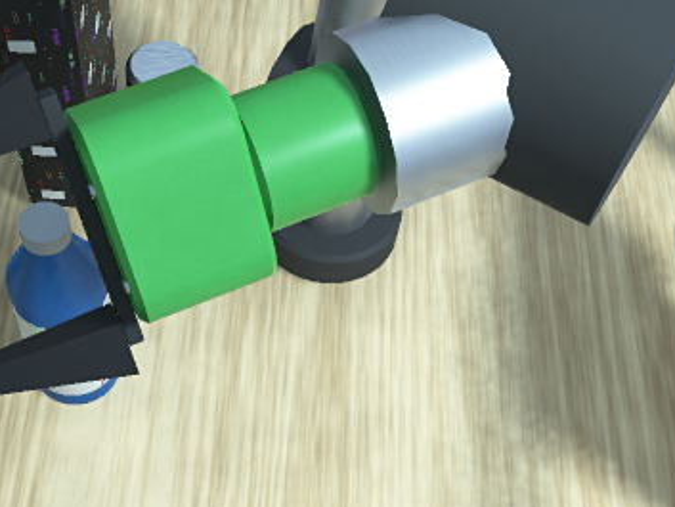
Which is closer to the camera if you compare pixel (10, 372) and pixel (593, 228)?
pixel (10, 372)
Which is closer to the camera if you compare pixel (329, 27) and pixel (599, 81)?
pixel (599, 81)
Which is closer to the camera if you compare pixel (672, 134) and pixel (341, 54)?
pixel (341, 54)
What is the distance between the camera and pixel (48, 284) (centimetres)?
59.3 cm
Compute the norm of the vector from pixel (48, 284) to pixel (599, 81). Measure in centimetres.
37.3 cm
